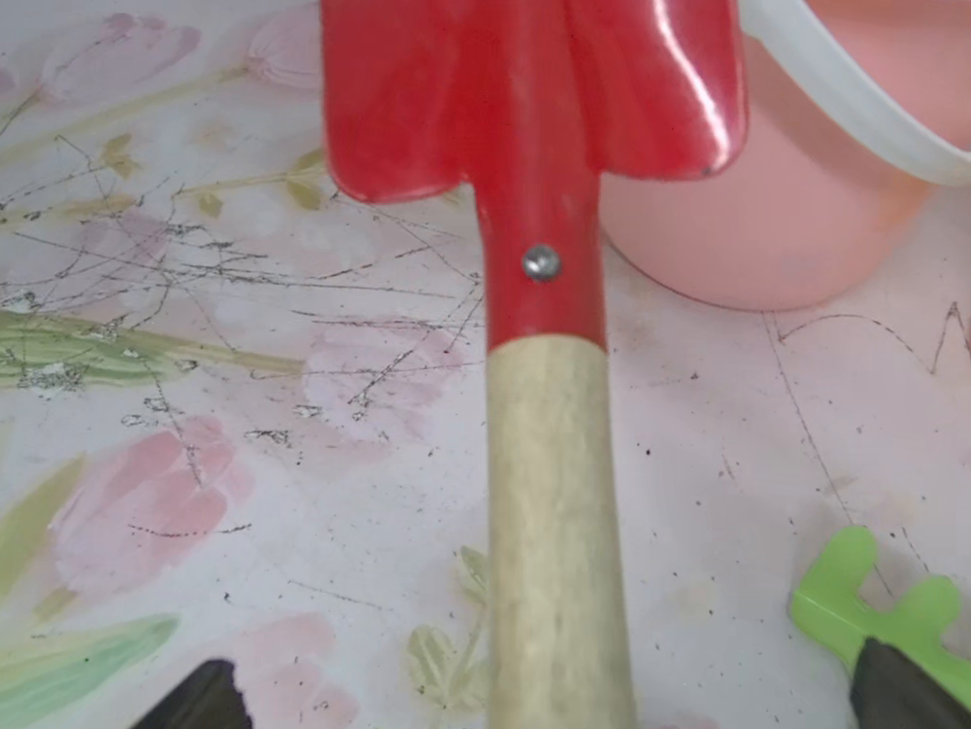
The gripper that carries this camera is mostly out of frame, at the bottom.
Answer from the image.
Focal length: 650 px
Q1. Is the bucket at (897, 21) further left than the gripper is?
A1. no

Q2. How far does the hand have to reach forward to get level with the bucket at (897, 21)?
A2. The bucket at (897, 21): 13.9 centimeters.

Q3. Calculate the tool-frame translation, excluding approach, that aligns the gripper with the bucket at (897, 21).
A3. It's 9.9 centimeters to the right and 7.5 centimeters up.

